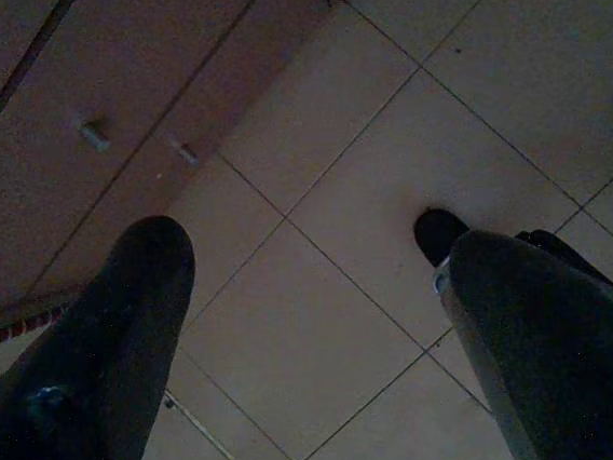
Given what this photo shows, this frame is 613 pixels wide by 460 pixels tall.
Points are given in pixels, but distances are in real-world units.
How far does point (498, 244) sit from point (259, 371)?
670mm

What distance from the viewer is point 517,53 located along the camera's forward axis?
1.861ft

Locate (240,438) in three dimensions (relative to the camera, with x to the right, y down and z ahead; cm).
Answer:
(-10.8, 34.0, 71.2)

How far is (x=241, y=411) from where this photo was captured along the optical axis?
71.1cm

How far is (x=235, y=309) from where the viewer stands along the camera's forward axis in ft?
2.310

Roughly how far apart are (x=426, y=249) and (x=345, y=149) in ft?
0.606

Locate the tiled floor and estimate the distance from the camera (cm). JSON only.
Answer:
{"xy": [313, 330], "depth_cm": 68.2}

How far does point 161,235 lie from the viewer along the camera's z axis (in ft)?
0.288

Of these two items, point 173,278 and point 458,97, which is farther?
point 458,97

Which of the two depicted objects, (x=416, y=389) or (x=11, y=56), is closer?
(x=11, y=56)

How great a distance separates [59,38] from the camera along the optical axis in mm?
258

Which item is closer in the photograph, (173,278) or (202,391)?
(173,278)

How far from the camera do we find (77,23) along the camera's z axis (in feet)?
0.855

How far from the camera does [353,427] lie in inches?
26.84

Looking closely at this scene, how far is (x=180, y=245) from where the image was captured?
0.297 feet

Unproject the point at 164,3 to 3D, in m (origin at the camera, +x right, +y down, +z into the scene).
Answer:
(-0.100, -0.160, 0.309)

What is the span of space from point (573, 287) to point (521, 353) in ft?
0.044

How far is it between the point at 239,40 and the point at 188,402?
56.8 centimetres
